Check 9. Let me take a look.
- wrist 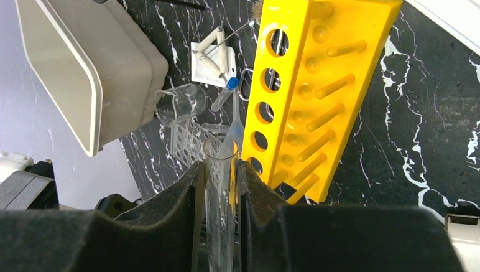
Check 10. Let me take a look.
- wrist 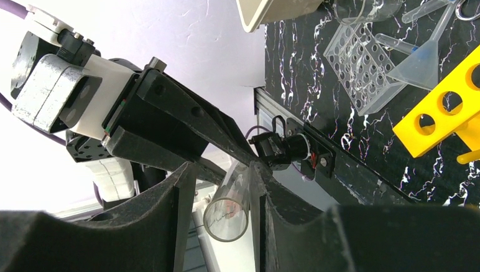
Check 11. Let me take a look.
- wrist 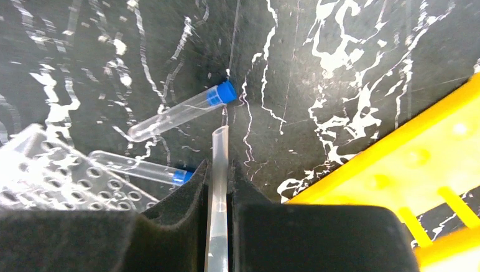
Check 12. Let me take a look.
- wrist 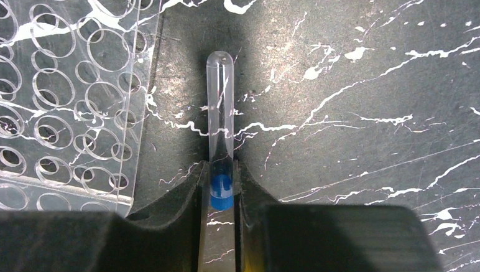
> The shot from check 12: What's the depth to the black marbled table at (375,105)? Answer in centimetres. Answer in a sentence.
The image puts the black marbled table at (375,105) at a depth of 13.9 cm.
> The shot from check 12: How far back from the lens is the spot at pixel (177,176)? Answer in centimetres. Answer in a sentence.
Relative to the camera, the spot at pixel (177,176) sits at a depth of 15.4 cm.
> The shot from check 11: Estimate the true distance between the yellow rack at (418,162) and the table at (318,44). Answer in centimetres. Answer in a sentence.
The distance separating the yellow rack at (418,162) and the table at (318,44) is roughly 11.0 cm.
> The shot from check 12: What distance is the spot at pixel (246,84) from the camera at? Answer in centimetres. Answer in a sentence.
The estimated depth of the spot at pixel (246,84) from the camera is 13.2 cm.
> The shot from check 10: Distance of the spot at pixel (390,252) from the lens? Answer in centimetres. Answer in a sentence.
The distance between the lens and the spot at pixel (390,252) is 3.1 cm.
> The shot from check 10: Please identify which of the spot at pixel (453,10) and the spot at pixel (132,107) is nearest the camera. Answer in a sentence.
When the spot at pixel (453,10) and the spot at pixel (132,107) are compared by distance to the camera, the closer is the spot at pixel (132,107).
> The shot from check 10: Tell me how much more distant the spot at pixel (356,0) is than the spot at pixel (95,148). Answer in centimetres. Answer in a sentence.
Measured from the camera, the spot at pixel (356,0) sits behind the spot at pixel (95,148) by 12.2 cm.
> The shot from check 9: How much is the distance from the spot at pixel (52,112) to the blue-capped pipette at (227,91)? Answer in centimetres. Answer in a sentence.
The segment joining the spot at pixel (52,112) and the blue-capped pipette at (227,91) has a length of 56.7 cm.
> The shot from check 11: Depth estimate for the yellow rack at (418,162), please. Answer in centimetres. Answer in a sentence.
The yellow rack at (418,162) is at a depth of 19.0 cm.
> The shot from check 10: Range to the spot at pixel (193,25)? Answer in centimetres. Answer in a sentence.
The image puts the spot at pixel (193,25) at a depth of 74.1 cm.
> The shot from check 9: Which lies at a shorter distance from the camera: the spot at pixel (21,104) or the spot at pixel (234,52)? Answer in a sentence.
Of the spot at pixel (21,104) and the spot at pixel (234,52), the lower depth value goes to the spot at pixel (234,52).
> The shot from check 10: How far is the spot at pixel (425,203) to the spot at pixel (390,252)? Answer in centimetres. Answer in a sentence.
The distance separating the spot at pixel (425,203) and the spot at pixel (390,252) is roughly 44.2 cm.
